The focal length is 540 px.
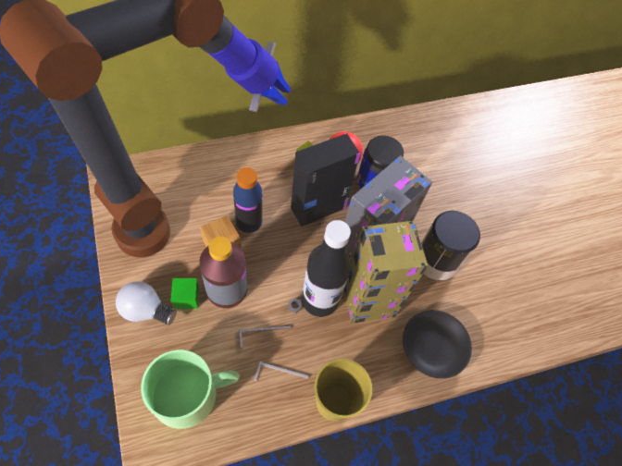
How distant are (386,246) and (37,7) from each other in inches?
18.05

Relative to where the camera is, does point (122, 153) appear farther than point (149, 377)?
No

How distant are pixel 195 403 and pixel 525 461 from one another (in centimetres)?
108.7

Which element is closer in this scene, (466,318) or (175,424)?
(175,424)

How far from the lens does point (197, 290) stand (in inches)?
32.81

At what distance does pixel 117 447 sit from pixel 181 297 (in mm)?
815

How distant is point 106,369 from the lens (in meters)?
1.49

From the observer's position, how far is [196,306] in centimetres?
82.9

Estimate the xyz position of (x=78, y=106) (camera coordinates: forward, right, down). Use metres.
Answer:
(0.569, -0.245, -0.133)

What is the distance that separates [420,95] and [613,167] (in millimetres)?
523

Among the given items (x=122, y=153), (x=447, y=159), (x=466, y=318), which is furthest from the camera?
(x=447, y=159)

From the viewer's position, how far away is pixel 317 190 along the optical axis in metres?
0.84

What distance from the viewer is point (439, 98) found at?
4.695 feet

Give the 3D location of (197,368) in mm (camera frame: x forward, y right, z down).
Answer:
(791, -166, 198)

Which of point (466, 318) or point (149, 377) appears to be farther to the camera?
point (466, 318)

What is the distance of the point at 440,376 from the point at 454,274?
0.581 feet

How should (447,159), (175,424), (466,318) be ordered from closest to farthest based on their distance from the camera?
(175,424)
(466,318)
(447,159)

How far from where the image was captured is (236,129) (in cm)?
131.1

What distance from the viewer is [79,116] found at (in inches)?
22.91

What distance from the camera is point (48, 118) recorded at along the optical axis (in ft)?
6.13

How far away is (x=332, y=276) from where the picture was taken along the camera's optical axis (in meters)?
0.72

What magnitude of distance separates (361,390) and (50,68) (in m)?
0.54

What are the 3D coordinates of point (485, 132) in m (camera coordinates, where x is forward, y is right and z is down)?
(1.047, 0.338, -0.194)
